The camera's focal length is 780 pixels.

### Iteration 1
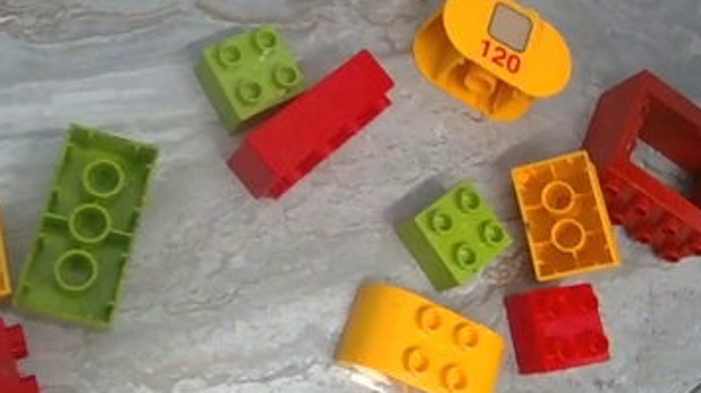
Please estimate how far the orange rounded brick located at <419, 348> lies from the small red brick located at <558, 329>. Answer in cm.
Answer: roughly 6.3 cm

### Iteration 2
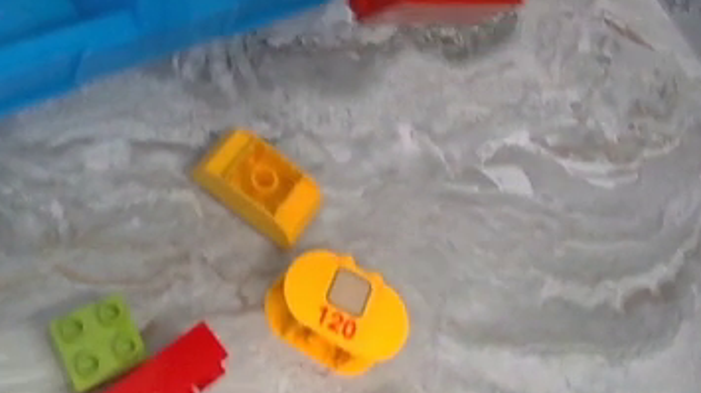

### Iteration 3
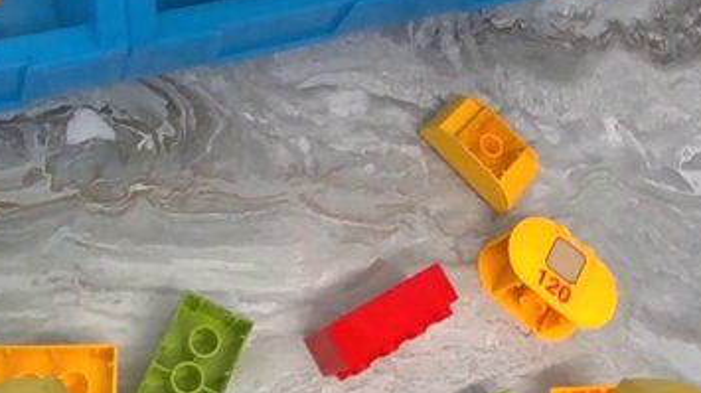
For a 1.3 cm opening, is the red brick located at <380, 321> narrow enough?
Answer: no
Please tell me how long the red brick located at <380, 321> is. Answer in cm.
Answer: roughly 7.0 cm

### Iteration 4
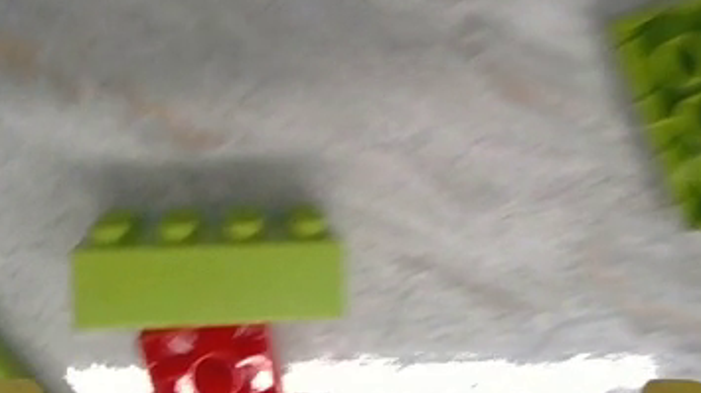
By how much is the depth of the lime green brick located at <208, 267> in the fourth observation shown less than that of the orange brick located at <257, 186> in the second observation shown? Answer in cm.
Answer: 20.8 cm
